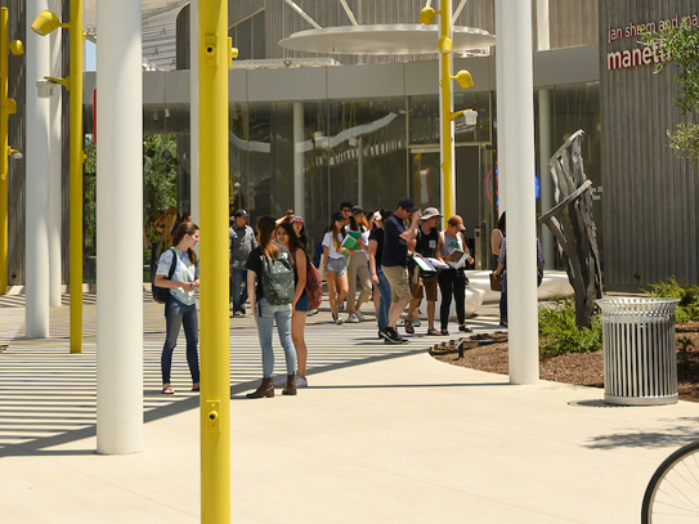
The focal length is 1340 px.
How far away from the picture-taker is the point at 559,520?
7.19 meters

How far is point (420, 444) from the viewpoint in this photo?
977 cm

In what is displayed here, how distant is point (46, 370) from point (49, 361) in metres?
1.07

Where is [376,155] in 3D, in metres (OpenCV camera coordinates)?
(0.72, -2.87, 36.15)

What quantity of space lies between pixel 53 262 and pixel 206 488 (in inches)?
761

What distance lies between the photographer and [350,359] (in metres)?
16.1

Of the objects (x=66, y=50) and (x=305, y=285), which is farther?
(x=66, y=50)

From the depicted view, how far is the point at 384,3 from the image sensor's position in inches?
1539

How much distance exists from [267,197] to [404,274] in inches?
747

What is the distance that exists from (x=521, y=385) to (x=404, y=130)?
23.1 metres

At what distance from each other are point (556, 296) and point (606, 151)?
631 centimetres

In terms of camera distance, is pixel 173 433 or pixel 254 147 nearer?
pixel 173 433

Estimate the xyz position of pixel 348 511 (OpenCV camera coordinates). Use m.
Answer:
(-0.01, 1.39, 7.47)

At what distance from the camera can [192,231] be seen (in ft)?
40.4

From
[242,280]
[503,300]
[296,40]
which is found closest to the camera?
[503,300]

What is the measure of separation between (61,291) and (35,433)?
19.9m

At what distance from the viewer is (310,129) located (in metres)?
36.7

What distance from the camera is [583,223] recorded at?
16561mm

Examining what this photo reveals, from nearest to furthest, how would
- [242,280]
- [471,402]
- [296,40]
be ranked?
[471,402] → [242,280] → [296,40]

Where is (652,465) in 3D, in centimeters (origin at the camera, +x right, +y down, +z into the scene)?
(197, 133, 888)

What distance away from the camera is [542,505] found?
7.62 m

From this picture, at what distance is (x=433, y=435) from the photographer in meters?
10.2

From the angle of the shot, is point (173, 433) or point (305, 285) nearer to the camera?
point (173, 433)
